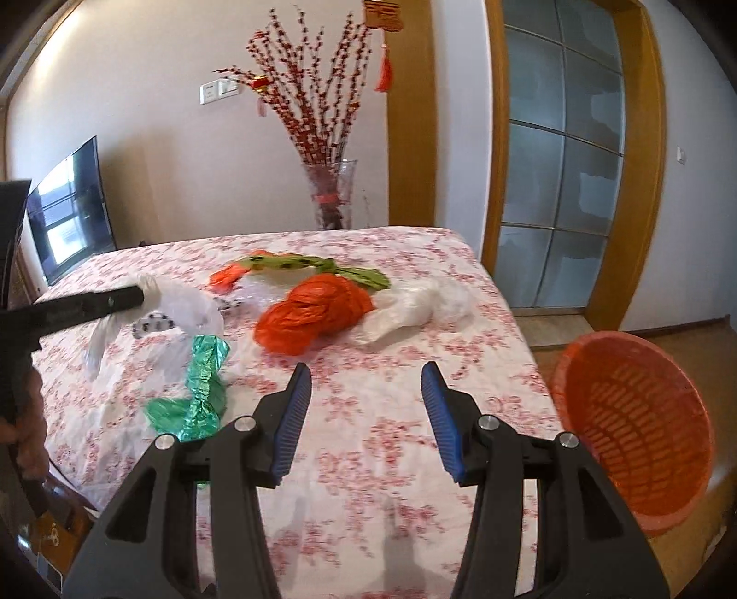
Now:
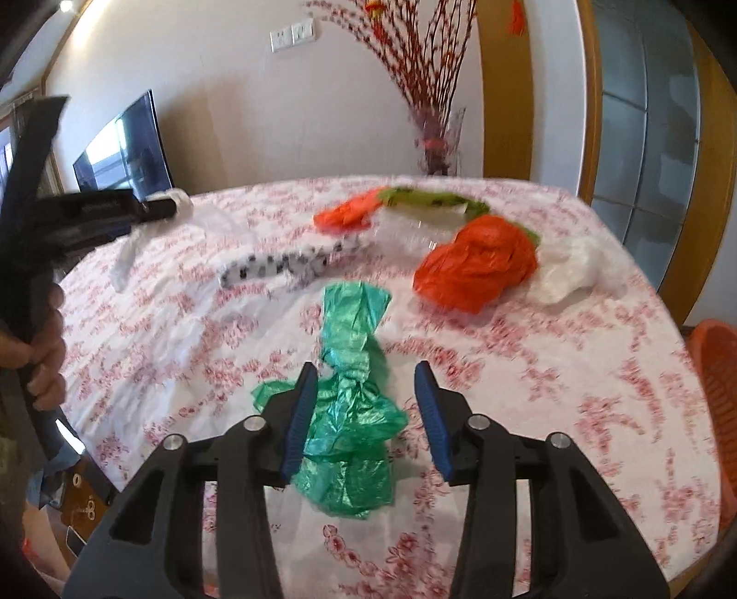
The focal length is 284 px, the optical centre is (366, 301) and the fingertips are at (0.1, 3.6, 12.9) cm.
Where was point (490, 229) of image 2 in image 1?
[316, 287]
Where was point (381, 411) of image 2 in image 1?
[209, 420]
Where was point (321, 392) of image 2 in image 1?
[184, 409]
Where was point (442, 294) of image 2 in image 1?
[268, 342]
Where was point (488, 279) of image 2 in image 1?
[301, 330]
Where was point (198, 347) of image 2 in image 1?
[120, 381]
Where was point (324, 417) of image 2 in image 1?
[181, 424]
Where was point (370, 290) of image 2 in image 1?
[219, 341]
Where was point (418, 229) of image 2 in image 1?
[273, 289]
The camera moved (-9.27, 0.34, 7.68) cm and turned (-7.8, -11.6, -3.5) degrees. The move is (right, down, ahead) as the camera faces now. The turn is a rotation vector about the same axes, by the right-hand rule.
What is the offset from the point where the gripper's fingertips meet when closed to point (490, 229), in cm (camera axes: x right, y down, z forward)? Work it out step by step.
Match in image 1: (316, 287)
Lens distortion: too large to triangulate
Estimated depth ≈ 20.4 cm
Right of the camera ≈ 9.8 cm
Down from the camera ≈ -5.6 cm
Offset = (right, down, depth) − fingertips = (9.8, -5.6, 20.4) − (0.1, 3.6, 12.9) = (9.7, -9.2, 7.5) cm
Is that point where the fingertips would close? no
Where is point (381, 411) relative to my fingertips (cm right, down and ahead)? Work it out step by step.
Match in image 1: (209, 420)
Lens distortion: too large to triangulate
Estimated depth ≈ 13.2 cm
Right of the camera ≈ 0.7 cm
Down from the camera ≈ 5.4 cm
Offset = (right, down, depth) − fingertips = (0.7, 5.4, 13.2) − (0.1, 3.6, 12.9) = (0.6, 1.8, 0.3) cm
Is that point where the fingertips would close? no
